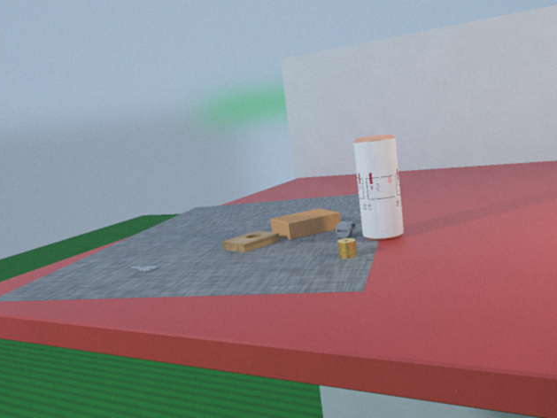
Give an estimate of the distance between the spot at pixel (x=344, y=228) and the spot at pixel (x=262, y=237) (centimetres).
11.5

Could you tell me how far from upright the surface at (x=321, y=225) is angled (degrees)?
0

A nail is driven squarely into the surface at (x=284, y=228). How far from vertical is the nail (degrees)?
89

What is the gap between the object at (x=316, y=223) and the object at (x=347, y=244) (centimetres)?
12.7

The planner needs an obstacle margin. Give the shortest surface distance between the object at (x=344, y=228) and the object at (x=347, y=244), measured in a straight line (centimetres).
7.4

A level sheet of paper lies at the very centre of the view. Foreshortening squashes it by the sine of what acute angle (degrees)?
9

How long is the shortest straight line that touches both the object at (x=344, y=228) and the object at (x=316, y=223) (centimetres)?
3.7

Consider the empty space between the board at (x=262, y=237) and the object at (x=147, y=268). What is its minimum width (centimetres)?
10.4

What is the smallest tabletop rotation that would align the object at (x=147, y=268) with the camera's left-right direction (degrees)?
37

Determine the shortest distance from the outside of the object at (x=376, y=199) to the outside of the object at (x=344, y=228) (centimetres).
1.5

